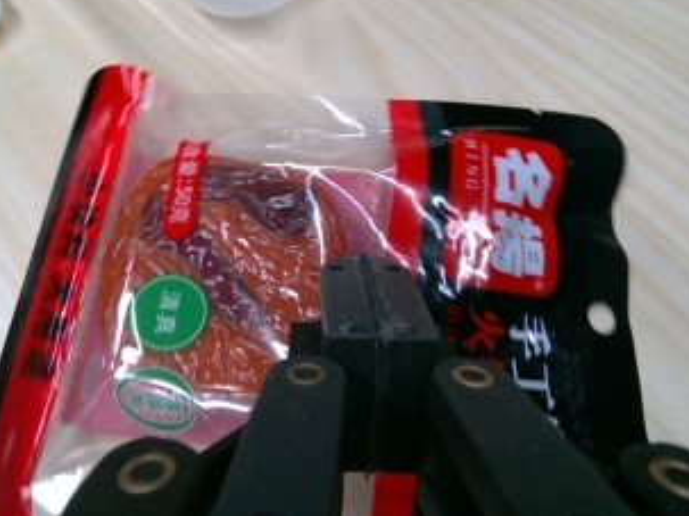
1. What distance separates the spot at pixel (x=112, y=305) from the camera?
Approx. 11.4 cm
2. Identify whichever of the spot at pixel (x=223, y=232) and the spot at pixel (x=94, y=57) lies farther from the camera.
The spot at pixel (x=94, y=57)
3. What's the camera depth reading for the spot at pixel (x=667, y=130)?
Approx. 15.6 cm
4. closer to camera: the spot at pixel (x=455, y=414) or the spot at pixel (x=3, y=173)?
The spot at pixel (x=455, y=414)
5. Let me know whether the spot at pixel (x=167, y=44) is farther from the camera than 21 cm.
No
